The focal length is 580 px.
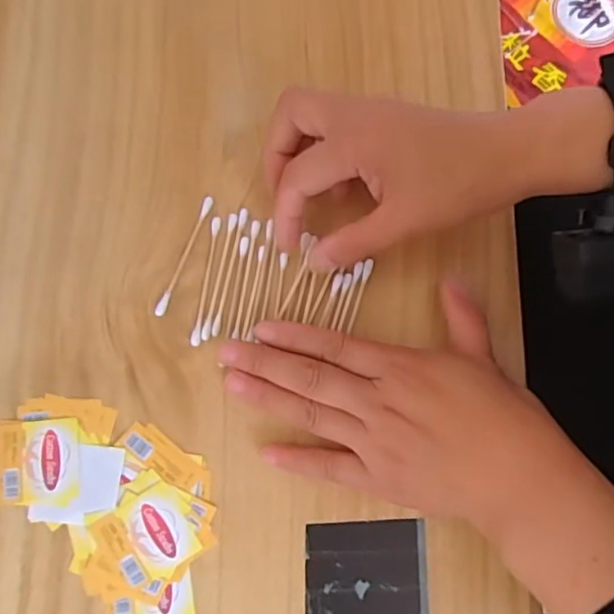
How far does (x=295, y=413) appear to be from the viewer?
0.951 feet

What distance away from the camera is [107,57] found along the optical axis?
0.350 m

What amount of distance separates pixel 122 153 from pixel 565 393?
0.284 m

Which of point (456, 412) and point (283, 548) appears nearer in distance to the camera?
point (456, 412)

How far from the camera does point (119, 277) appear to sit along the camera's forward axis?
0.318 m

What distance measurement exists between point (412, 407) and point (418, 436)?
1.4cm

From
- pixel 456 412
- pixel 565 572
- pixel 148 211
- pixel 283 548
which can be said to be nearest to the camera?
pixel 565 572

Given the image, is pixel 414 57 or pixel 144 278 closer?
pixel 144 278

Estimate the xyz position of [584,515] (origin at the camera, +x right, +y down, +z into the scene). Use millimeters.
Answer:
(109, 81, 227)

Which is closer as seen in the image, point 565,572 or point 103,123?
point 565,572

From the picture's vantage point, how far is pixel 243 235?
0.321 meters

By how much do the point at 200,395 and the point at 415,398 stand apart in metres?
0.113

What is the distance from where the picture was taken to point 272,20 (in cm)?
35.4

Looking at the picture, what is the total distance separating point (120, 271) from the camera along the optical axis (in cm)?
31.8

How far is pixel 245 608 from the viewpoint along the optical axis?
28.8 centimetres

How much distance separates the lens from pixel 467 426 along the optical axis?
0.260 meters

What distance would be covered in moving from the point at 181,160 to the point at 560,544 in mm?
266

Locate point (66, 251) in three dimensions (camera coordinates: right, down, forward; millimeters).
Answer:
(-132, -30, 319)

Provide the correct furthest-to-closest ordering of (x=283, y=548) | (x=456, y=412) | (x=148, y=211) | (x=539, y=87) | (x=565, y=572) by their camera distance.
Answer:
(x=539, y=87) → (x=148, y=211) → (x=283, y=548) → (x=456, y=412) → (x=565, y=572)

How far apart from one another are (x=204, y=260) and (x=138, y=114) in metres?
0.099

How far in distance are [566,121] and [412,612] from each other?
24.3 cm

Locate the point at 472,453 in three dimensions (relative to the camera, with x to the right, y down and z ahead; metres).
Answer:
(0.073, 0.064, 0.256)

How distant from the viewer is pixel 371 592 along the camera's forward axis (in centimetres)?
29.2
